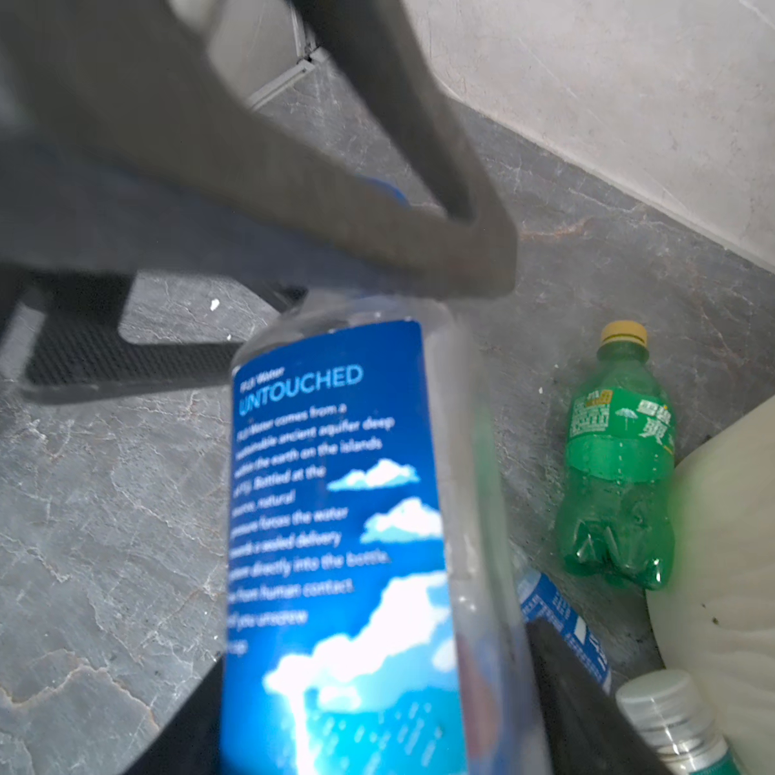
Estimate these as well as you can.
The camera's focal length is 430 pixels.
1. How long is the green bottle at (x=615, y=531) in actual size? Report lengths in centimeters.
Looks like 16.0 cm.
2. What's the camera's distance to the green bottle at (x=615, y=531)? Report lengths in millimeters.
Around 231 mm.
